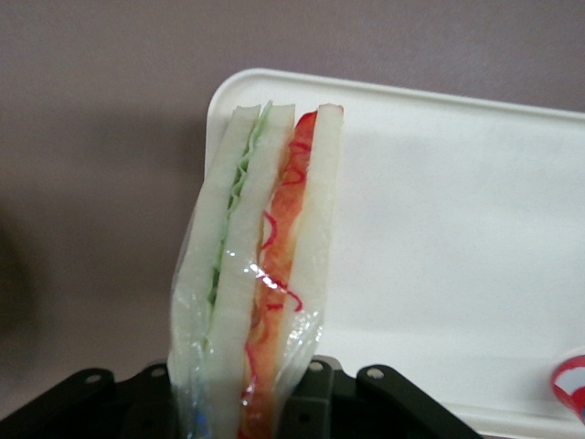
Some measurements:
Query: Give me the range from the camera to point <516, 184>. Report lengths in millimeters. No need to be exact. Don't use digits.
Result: two hundred forty-six millimetres
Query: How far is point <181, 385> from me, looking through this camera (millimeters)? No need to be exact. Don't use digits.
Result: one hundred three millimetres
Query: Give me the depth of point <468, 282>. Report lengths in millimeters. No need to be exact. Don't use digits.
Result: two hundred seventy-one millimetres
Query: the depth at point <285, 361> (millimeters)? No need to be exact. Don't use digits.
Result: one hundred five millimetres
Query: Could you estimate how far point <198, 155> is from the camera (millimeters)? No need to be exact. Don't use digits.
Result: two hundred fifty-two millimetres
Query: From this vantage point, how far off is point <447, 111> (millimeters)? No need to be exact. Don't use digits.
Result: two hundred thirty-two millimetres
